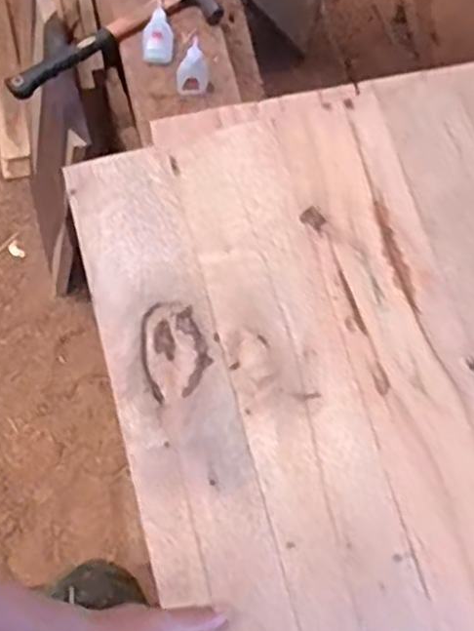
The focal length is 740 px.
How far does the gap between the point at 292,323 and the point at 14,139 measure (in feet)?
3.921

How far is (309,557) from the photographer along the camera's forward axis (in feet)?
2.057

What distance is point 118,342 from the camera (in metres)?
0.684

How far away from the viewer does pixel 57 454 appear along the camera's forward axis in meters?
1.520

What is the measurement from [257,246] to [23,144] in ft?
3.641

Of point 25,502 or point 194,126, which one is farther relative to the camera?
point 25,502

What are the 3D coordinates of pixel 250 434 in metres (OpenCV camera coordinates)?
(0.011, 0.106, 0.661)

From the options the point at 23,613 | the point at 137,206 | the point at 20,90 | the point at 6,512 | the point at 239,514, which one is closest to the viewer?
the point at 23,613

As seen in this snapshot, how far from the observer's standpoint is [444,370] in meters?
0.687

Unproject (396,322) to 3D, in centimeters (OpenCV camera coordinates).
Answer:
(14.6, 0.7, 70.0)

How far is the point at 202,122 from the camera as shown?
2.589 feet

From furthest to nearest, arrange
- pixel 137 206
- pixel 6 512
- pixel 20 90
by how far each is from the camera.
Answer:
pixel 6 512 > pixel 20 90 > pixel 137 206

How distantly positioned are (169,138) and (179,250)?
134 mm

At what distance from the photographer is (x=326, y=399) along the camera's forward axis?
2.207 feet

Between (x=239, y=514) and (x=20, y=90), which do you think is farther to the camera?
(x=20, y=90)

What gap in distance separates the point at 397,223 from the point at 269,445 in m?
0.252

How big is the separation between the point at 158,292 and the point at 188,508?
0.669 feet

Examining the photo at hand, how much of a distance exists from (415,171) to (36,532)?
42.80 inches

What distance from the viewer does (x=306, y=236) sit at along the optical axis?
728 mm

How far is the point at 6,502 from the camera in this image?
1.478 metres

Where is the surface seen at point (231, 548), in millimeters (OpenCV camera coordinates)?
(-5, 199, 629)

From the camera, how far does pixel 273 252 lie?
2.366 ft

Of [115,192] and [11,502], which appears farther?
[11,502]
